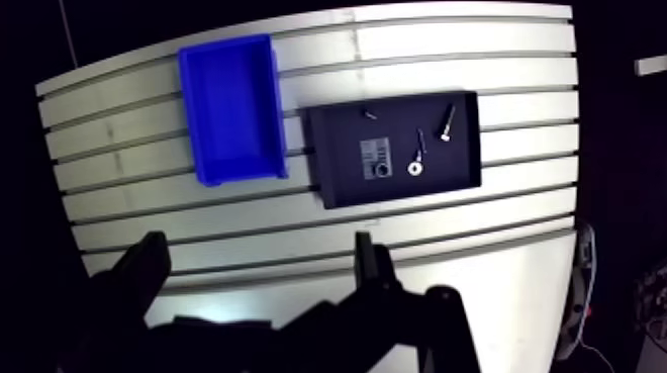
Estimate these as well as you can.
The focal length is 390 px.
1. From where this photo was taken, how far away is the spot at pixel x=458, y=72, in centimetres?
47 centimetres.
2. Estimate how far from the lens the spot at pixel x=499, y=130 is. Report lengths in centimetres.
50 centimetres.
3. Which is nearest the camera out of the spot at pixel x=638, y=107 and the spot at pixel x=478, y=271?
The spot at pixel x=478, y=271.
4. Okay, how far behind the spot at pixel x=425, y=133 does the spot at pixel x=571, y=317 sit, in centimetres?
9 centimetres.
5. Say the depth of the spot at pixel x=404, y=95. Report lengths in centimetres.
47 centimetres.
